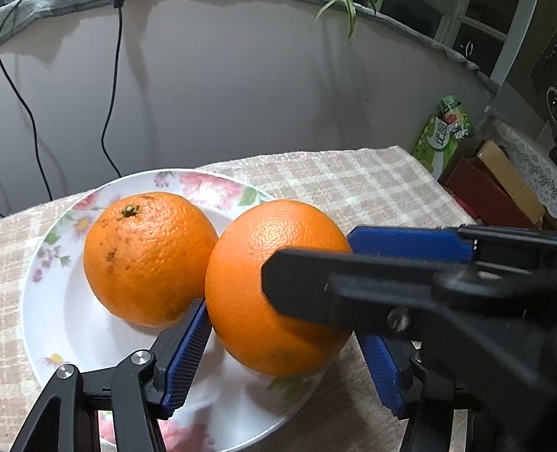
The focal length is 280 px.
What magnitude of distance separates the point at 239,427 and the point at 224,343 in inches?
1.54

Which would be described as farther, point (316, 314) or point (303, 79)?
point (303, 79)

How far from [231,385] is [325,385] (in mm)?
55

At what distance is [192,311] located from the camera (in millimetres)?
99

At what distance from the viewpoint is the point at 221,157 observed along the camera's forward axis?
0.462 metres

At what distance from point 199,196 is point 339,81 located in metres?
0.397

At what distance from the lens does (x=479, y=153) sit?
1.842 feet

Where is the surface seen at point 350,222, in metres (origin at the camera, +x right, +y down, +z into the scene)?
(0.063, -0.003, 0.236)

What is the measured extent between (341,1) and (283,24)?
0.312ft

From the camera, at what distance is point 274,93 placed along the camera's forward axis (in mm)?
414

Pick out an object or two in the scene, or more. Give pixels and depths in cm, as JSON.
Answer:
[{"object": "plate", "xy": [59, 319], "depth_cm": 10.7}, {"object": "desk cloth", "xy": [356, 184], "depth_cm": 28.0}]

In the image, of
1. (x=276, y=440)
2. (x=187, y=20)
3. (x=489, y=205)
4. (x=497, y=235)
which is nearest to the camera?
(x=497, y=235)

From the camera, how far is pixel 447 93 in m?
0.593

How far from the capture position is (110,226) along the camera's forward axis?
0.356ft

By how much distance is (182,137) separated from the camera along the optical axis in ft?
1.304

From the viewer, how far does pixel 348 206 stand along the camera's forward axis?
25.1 cm

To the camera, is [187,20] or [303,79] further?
[303,79]

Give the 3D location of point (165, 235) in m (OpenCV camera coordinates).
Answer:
(-0.048, 0.004, 0.112)
